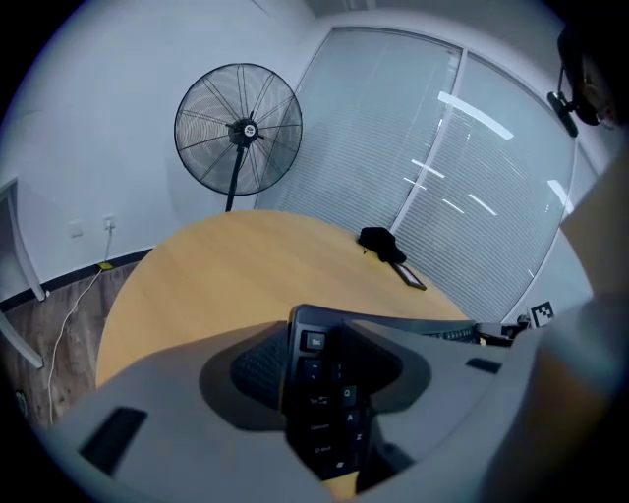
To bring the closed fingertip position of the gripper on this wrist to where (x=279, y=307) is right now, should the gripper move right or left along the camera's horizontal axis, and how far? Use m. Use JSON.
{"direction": "left", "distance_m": 0.057}

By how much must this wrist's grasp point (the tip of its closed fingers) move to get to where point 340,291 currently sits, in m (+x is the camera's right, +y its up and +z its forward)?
(0.041, -0.027, 0.173)

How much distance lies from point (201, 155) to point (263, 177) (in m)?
0.392

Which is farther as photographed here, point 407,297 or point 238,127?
point 238,127

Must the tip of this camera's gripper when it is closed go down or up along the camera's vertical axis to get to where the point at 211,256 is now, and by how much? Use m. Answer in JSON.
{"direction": "up", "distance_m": 0.043}

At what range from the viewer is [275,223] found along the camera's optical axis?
0.451m

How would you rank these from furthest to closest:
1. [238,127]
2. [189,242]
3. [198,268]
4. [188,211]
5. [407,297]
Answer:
[188,211] → [238,127] → [407,297] → [189,242] → [198,268]

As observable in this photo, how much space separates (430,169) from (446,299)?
0.674m

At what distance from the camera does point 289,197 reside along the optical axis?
1.063 metres

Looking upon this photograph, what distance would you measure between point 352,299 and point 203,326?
0.242m

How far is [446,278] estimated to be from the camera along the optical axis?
0.712 m

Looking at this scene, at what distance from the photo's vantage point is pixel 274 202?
1.130 meters

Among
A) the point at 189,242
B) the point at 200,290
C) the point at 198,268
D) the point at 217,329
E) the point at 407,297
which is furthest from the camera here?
the point at 407,297

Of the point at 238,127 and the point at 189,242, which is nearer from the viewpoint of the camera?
the point at 189,242

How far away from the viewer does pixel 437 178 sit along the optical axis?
0.627 metres

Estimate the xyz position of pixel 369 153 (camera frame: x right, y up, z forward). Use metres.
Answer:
(0.316, 0.574, 0.759)

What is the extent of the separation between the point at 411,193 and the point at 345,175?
1.320 ft

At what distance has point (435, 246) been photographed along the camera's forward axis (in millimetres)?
713

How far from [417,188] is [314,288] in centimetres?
82.2

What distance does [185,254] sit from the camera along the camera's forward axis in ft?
0.620

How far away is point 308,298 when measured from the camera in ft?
0.762

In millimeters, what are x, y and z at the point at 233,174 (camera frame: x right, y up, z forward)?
(-505, 470, 785)

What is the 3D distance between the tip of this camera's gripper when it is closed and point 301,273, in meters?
0.176

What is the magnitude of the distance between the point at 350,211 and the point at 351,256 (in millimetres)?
517

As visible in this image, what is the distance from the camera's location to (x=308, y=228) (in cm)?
53.6

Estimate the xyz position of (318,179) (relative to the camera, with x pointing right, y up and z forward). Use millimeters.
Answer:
(22, 477, 932)

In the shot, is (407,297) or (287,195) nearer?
(407,297)
